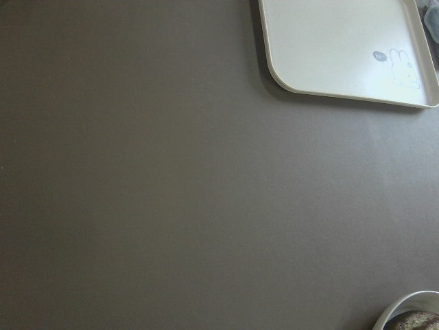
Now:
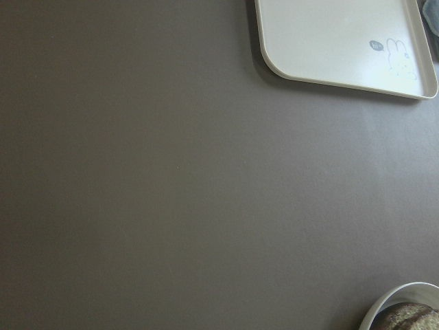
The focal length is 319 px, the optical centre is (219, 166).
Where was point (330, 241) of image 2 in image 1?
[339, 251]
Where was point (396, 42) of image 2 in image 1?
[399, 52]
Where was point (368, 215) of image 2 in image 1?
[375, 225]
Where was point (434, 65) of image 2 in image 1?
[437, 74]
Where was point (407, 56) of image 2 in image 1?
[410, 66]
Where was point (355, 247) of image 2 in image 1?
[363, 256]
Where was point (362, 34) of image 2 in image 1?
[365, 46]
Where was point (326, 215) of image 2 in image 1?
[335, 226]
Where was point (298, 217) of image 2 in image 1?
[307, 229]
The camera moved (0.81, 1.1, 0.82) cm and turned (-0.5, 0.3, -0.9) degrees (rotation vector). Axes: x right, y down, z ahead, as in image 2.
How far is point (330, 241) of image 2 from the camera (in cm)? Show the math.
In image 1: (339, 251)
Lens distortion: small
Corrected for the turn = (339, 251) rotated by (0.5, -0.3, 0.9) degrees = (336, 250)
Parallax in y = 250 - 241 = 9 px, too small to triangulate
Estimated depth: about 31.6 cm
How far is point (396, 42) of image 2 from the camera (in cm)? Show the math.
In image 1: (399, 52)
Lens distortion: small
Corrected for the turn = (399, 52) rotated by (0.5, -0.3, 0.9) degrees = (399, 52)
Parallax in y = 52 - 42 = 10 px
Pixels from centre = 52 - 166 = -114 px
Depth = (focal length * move down - pixels from centre * move ahead) / parallax = (319 * 1.1 - (-114) * 0.82) / 10 = (350.9 - (-93.48)) / 10 = 444.38 / 10 = 44.4 cm
